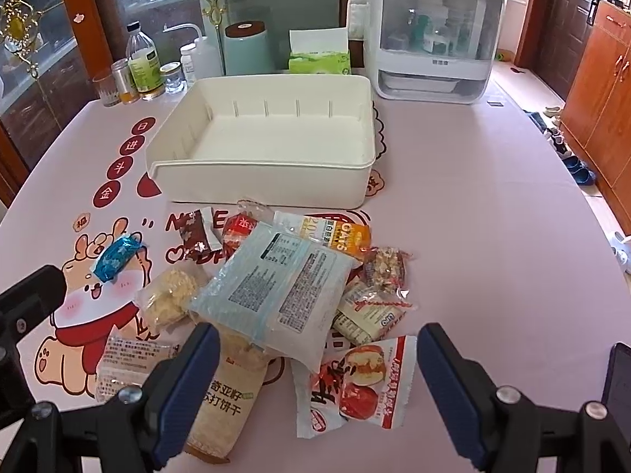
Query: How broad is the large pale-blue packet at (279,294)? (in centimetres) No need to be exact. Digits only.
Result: 12
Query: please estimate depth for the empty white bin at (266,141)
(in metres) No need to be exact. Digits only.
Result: 0.55
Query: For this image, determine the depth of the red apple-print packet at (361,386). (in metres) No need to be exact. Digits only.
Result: 0.27
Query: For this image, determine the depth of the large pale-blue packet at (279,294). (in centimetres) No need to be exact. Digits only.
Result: 31
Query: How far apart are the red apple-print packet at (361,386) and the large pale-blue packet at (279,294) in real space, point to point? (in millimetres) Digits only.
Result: 114
